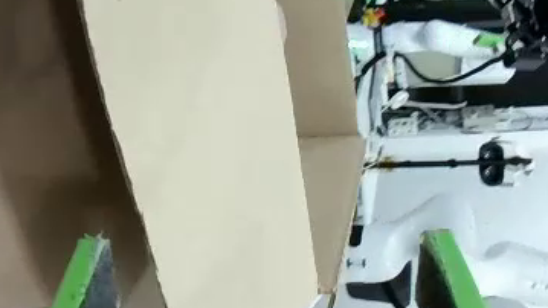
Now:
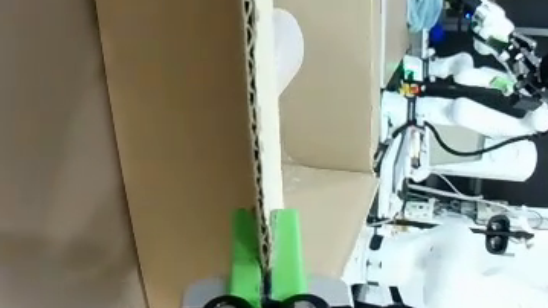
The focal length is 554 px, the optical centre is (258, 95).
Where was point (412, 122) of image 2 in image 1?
[382, 55]
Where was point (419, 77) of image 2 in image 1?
out of view
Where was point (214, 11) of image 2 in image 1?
out of view
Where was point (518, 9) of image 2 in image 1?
out of view
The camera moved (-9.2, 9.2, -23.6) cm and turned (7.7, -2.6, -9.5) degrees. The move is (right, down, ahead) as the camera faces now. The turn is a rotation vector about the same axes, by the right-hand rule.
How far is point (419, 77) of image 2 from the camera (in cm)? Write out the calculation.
Same point in image 1: out of view, so can't triangulate
Depth by eye: about 292.5 cm
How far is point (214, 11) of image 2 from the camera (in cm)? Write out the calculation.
Same point in image 1: out of view, so can't triangulate
Depth by eye: about 21.2 cm
